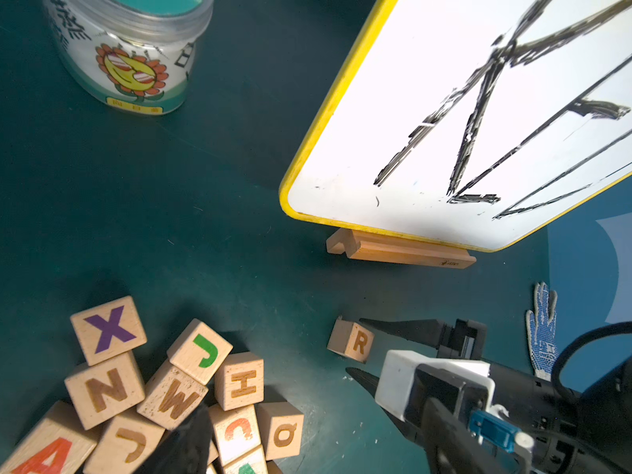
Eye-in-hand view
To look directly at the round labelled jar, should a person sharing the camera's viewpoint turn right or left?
left

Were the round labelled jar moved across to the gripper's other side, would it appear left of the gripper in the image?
no

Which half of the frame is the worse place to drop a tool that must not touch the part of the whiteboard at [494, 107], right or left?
right

